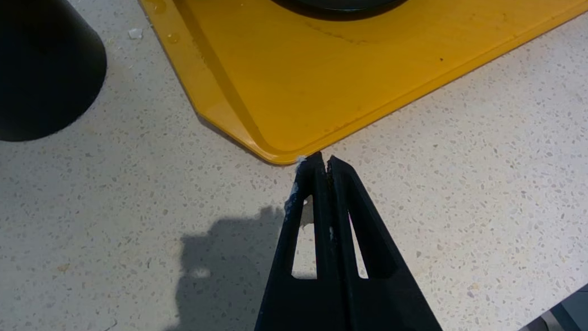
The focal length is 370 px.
Which of pixel (22, 277) and pixel (555, 65) is the camera farther from? Answer in JSON. -> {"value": "pixel (555, 65)"}
closer one? pixel (189, 136) / pixel (223, 289)
Answer in JSON. -> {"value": "pixel (223, 289)"}
What depth would a depth sensor at the camera report for pixel (168, 320), in cm? A rough figure will do. Answer in JSON. -> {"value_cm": 26}
